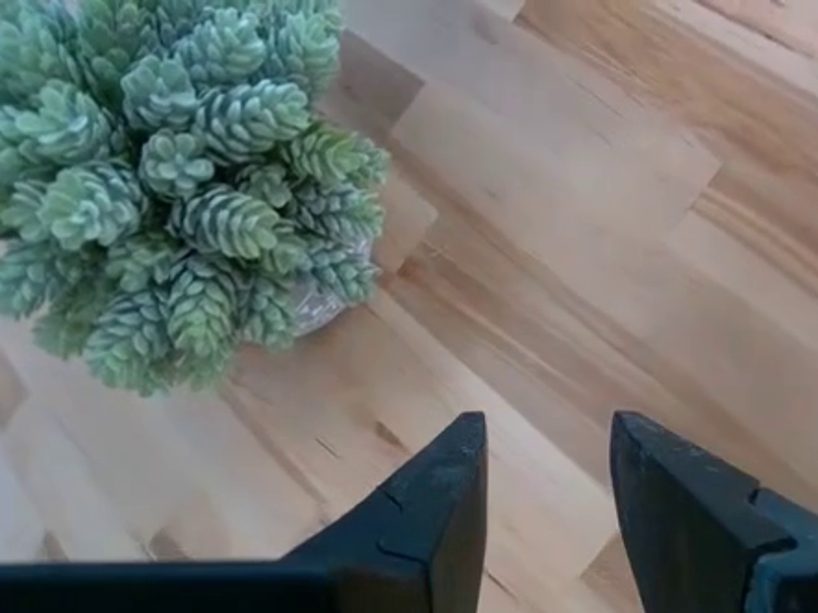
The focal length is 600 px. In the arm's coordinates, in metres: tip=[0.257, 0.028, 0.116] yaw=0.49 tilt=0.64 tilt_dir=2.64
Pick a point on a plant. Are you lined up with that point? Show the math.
Plant: at (128, 150)
Where the gripper would land if lowered vertically: (656, 432)
Offset right in the picture ~ -0.131 m
Offset up in the picture ~ 0.081 m
Picture right, in the arm's axes = (cos(yaw), sin(yaw)) = (cos(0.49), sin(0.49)) = (0.882, 0.471)
Picture up, in the arm's axes = (-sin(yaw), cos(yaw)) = (-0.471, 0.882)
Move = offset right * picture right + offset up * picture up = -0.131 * (0.882, 0.471) + 0.081 * (-0.471, 0.882) = (-0.154, 0.010) m
Target = tip + move = (0.257, 0.028) + (-0.154, 0.010) = (0.103, 0.038) m
Distance to move = sqrt((-0.154)**2 + 0.010**2) = 0.154 m
Lined up (within 0.02 m)? 0.154 >= 0.02, so no
